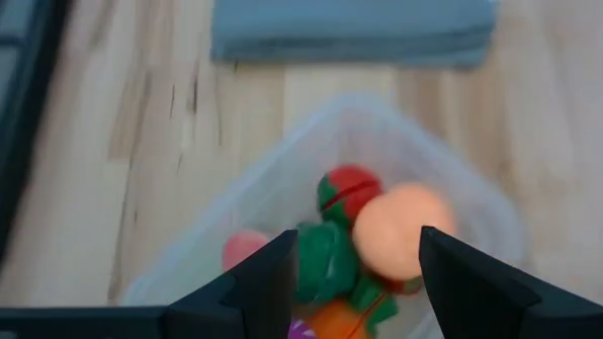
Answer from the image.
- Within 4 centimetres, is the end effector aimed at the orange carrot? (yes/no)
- No.
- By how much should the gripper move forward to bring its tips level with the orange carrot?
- 4.2 centimetres.
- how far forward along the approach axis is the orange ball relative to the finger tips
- 5.2 centimetres.
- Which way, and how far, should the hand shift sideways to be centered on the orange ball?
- 2.4 centimetres right.
